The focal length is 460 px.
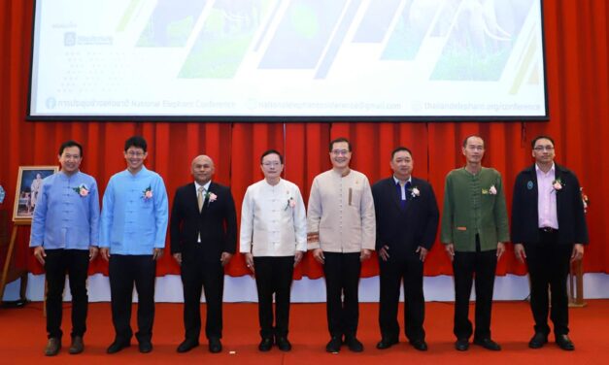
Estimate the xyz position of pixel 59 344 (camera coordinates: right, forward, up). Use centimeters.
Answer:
(-175, 331, -115)

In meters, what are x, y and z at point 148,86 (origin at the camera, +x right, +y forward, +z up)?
(-1.66, 4.93, 1.01)

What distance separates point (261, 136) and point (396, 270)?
2.37 m

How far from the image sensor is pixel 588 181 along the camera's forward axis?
527 cm

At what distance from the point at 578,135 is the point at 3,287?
6.32 meters

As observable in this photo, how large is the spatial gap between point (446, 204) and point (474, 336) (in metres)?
0.99

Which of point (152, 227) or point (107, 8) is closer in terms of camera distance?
point (152, 227)

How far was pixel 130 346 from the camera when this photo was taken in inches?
135

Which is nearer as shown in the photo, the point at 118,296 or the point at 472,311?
the point at 118,296

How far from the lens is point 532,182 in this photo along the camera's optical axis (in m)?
3.44

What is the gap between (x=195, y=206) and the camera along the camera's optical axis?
3.40m

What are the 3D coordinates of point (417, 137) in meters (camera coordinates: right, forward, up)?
(1.26, 5.19, 0.50)

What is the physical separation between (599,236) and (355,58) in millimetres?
3372

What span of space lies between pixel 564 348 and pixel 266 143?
3311 mm

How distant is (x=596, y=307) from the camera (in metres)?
4.84

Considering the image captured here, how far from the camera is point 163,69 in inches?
195

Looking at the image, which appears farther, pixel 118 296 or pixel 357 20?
pixel 357 20

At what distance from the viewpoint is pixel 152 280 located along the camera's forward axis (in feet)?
11.0

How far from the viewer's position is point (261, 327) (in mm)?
3359

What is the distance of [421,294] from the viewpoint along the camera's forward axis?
11.0 ft

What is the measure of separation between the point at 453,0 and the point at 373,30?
3.17ft
